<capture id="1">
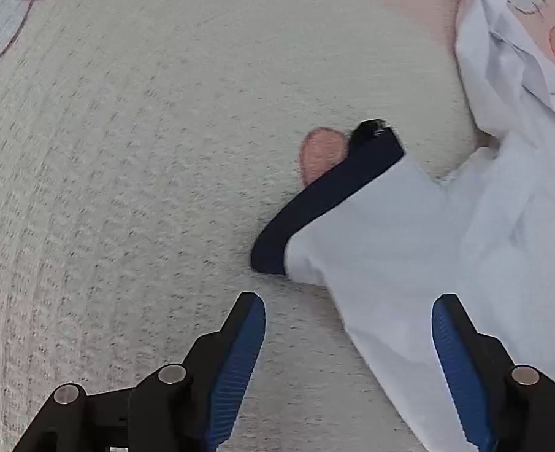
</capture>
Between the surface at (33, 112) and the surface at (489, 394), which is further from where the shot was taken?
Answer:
surface at (33, 112)
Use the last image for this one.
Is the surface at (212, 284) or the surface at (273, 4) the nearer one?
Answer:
surface at (212, 284)
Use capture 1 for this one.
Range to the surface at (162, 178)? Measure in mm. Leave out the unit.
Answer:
136
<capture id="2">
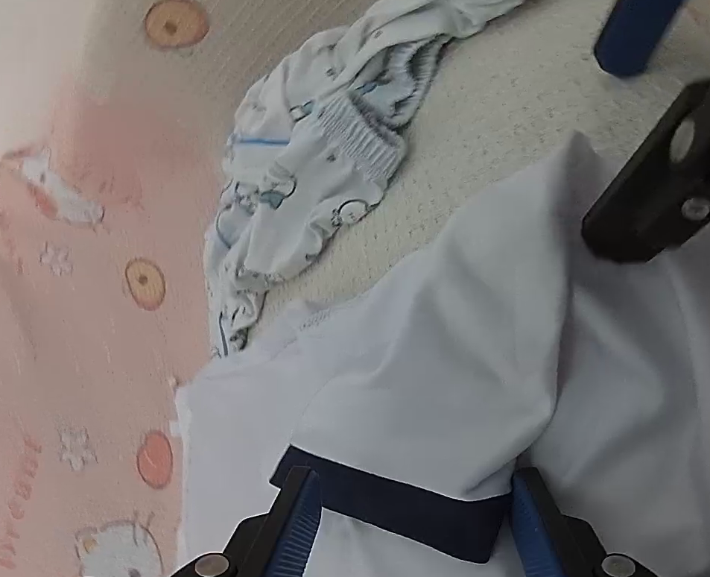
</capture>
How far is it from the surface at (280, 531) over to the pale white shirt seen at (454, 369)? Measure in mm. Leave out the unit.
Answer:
59
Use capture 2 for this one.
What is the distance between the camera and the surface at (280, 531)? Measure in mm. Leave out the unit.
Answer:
85
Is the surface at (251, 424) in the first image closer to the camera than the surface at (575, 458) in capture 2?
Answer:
nope
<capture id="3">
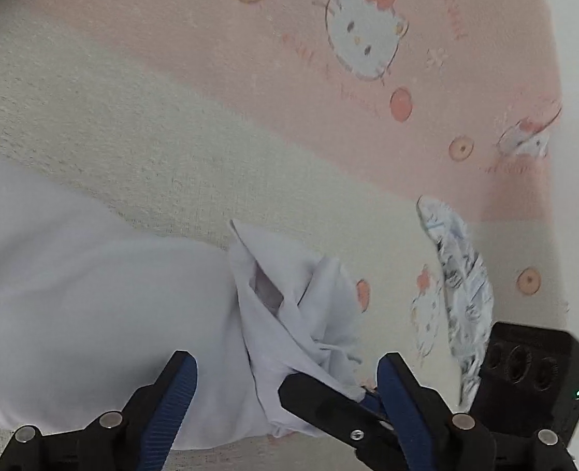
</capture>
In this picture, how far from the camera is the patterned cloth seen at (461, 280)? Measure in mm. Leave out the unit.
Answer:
477
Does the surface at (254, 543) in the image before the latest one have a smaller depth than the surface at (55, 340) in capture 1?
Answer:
yep
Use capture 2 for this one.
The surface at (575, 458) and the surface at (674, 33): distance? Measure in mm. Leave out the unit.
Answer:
140
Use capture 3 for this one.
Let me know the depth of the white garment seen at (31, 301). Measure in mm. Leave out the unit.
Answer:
84
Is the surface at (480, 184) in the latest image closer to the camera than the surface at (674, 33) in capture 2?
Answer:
nope
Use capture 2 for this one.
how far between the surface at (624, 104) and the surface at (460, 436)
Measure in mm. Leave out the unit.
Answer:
114
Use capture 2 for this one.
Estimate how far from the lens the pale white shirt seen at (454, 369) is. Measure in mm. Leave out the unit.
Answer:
113
